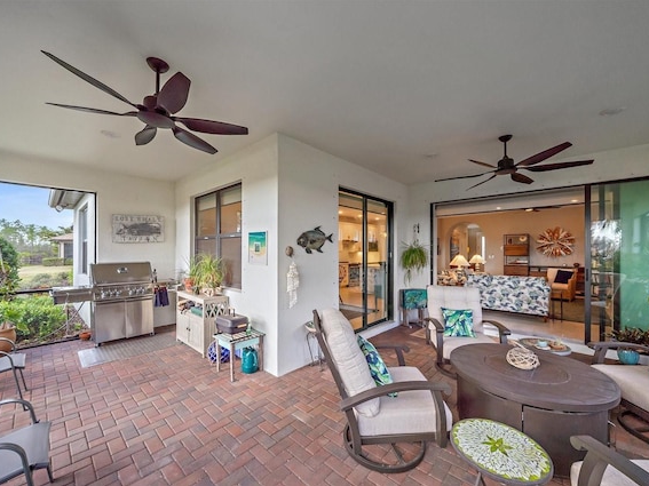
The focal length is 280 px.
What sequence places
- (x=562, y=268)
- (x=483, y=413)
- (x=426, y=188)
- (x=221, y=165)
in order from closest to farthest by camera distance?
(x=483, y=413) < (x=221, y=165) < (x=426, y=188) < (x=562, y=268)

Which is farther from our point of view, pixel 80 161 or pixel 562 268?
pixel 562 268

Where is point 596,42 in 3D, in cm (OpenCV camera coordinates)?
(188, -138, 185)

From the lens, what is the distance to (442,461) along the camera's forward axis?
1.98 m

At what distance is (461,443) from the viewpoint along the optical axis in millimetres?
1480

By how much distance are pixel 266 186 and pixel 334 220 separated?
1.15 m

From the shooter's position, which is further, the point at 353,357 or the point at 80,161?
the point at 80,161

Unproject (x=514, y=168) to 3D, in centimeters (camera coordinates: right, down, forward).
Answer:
(229, -90, 325)

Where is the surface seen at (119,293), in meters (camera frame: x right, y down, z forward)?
(-3.40, 0.84, 4.70)

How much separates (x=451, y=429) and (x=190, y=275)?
4220 millimetres

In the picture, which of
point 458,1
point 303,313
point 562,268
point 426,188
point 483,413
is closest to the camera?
point 458,1

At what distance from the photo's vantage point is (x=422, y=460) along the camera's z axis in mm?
1994

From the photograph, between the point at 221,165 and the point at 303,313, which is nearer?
the point at 303,313

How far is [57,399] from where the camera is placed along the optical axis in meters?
2.91

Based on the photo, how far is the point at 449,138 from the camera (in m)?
3.54

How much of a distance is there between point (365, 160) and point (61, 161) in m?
4.93

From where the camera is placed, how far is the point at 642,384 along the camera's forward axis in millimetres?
2198

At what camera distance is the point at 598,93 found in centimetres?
244

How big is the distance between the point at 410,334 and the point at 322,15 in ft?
15.7

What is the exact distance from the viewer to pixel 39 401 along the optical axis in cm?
286

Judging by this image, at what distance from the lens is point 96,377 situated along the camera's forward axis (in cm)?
339

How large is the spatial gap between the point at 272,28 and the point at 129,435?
10.8ft

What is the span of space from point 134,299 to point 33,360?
1355mm
